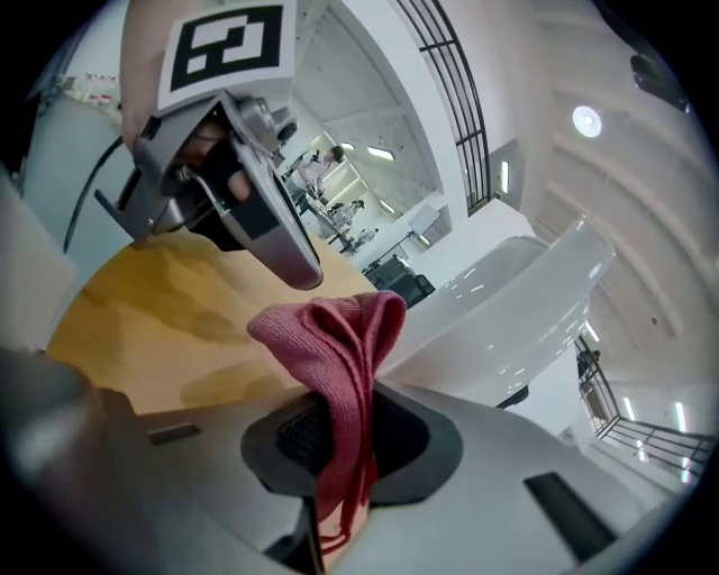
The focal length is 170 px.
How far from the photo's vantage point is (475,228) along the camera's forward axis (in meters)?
2.79

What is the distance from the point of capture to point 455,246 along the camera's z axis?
2.93 metres

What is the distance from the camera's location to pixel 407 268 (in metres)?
2.50

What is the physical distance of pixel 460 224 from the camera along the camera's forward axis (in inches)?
118.39

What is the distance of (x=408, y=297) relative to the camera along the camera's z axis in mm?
2311

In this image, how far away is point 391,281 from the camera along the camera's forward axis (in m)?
2.56

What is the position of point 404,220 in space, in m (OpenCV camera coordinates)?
(0.841, -1.278, 2.700)

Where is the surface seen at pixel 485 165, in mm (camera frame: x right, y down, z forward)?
(2521, -2520, 2330)

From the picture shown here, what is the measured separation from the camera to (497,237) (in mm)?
2505

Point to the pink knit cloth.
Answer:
[334,336]

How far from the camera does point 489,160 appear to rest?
2193 millimetres
